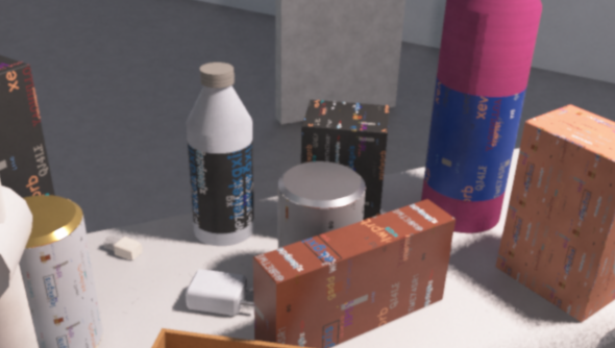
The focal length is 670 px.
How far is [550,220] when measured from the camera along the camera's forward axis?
57.5cm

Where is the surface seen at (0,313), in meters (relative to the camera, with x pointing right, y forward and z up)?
(-0.187, 0.417, -0.085)

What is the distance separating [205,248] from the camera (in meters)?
0.664

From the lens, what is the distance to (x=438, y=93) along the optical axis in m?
0.655

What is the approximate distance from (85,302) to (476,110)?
38.1 centimetres

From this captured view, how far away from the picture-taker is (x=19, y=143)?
53.8cm

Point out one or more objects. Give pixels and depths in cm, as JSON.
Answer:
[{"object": "plug", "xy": [218, 292], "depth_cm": 57.2}, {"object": "bottle", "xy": [220, 160], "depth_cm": 62.0}, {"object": "box", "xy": [575, 205], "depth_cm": 55.0}]

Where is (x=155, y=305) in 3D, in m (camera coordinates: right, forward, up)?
(-0.132, 0.590, -0.115)

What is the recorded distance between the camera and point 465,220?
2.257 feet

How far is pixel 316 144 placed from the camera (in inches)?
24.35

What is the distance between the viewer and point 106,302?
1.943ft

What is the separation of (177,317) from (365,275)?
6.66 inches

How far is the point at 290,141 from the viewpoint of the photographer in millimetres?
2807

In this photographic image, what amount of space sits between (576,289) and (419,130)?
238.6cm

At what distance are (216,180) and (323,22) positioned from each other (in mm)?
2257
